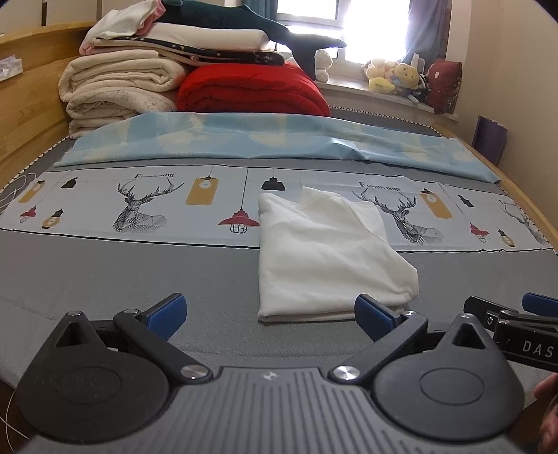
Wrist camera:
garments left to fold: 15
The white garment at (325, 258) — depth? -> 38.3 cm.
The grey sheet at (140, 272) is less than 80 cm from camera, true? (Y/N) -> Y.
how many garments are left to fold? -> 15 garments
From this vantage point, how far off is the deer-print cloth at (146, 205)? -> 53.7 cm.
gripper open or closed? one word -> Open
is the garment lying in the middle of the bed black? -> No, the garment in the middle of the bed is white.
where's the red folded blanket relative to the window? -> It's on the pile of bedding, below the window.
